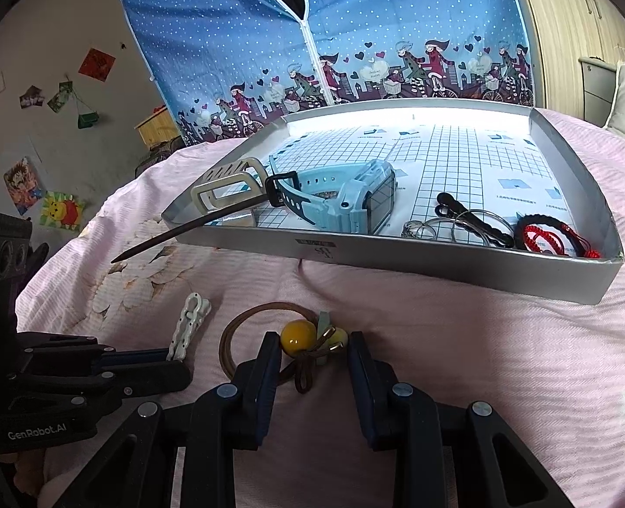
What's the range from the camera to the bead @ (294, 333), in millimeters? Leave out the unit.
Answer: 111
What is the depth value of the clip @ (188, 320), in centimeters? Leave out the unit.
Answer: 14.6
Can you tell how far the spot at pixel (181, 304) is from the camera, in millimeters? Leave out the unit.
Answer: 172
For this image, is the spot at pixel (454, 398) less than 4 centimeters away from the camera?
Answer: no
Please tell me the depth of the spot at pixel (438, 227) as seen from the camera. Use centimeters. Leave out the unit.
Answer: 15.0
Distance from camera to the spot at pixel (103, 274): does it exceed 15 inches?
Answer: no
